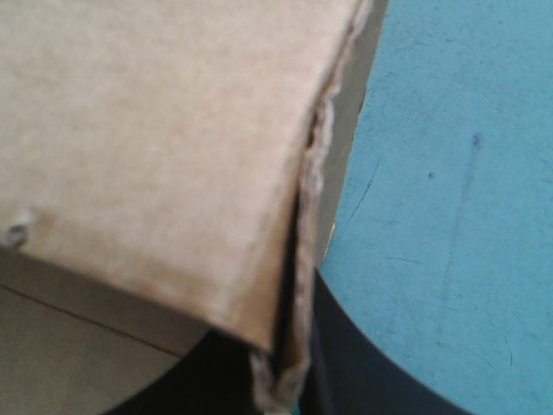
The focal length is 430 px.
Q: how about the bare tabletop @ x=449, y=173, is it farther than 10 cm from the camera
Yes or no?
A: yes
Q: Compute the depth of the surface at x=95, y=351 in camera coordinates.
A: approximately 22.4 cm
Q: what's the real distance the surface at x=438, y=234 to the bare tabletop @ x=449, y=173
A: approximately 3.9 cm
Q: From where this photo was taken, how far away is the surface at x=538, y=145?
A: approximately 26.1 cm
